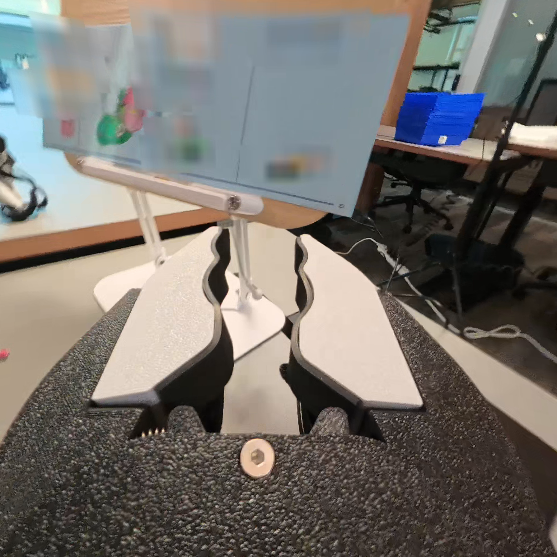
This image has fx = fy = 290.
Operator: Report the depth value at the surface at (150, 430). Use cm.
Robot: Depth: 6.3 centimetres.
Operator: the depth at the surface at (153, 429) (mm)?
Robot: It's roughly 65 millimetres from the lens.
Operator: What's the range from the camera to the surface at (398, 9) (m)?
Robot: 0.171 metres.
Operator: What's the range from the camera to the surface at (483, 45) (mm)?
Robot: Somewhere near 2725 millimetres.
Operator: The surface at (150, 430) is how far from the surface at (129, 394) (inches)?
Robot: 0.4 inches or so.
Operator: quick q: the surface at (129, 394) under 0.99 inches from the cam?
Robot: no
